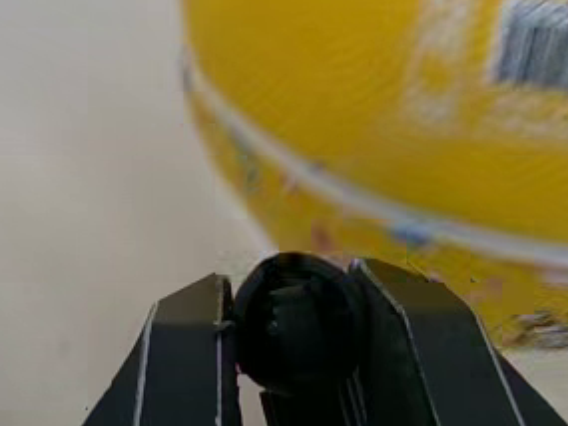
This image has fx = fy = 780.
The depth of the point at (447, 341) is 7.5 cm.
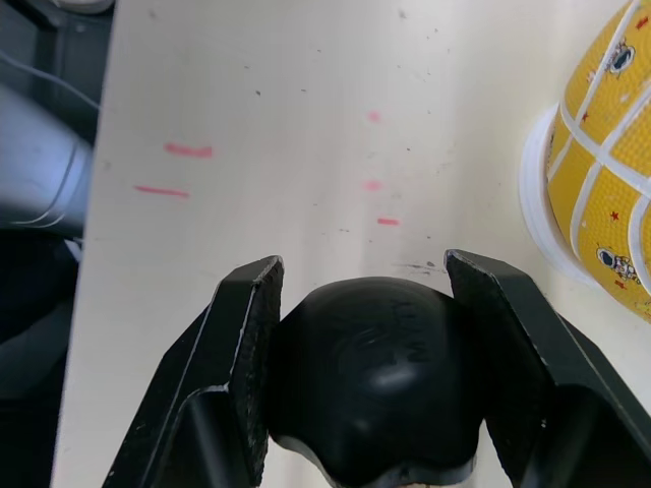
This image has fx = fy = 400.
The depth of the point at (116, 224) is 15.8 cm.
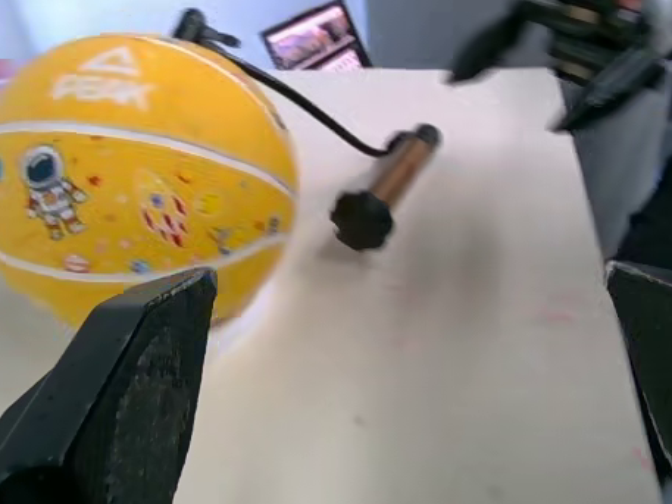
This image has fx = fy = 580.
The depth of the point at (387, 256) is 38.4 cm.
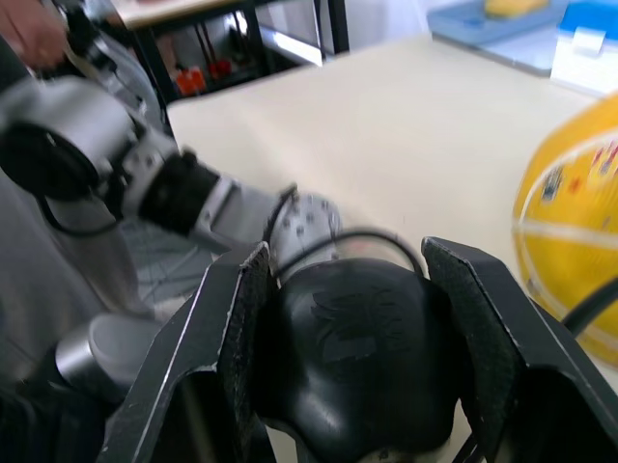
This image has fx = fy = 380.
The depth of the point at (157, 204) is 26.4 cm.
